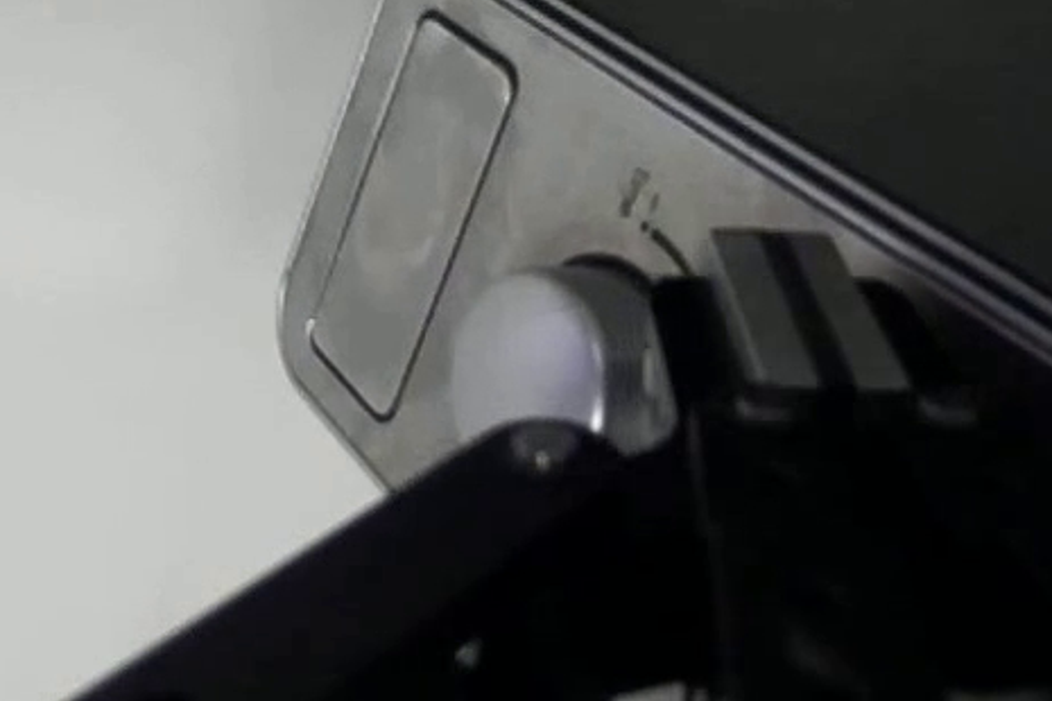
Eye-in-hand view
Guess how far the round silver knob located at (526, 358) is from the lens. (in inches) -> Looks like 7.8 in.
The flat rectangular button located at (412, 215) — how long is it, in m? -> It's 0.059 m long.
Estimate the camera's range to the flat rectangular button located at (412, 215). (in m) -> The flat rectangular button located at (412, 215) sits about 0.238 m away.
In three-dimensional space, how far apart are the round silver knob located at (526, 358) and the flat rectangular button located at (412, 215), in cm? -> It's about 4.6 cm.
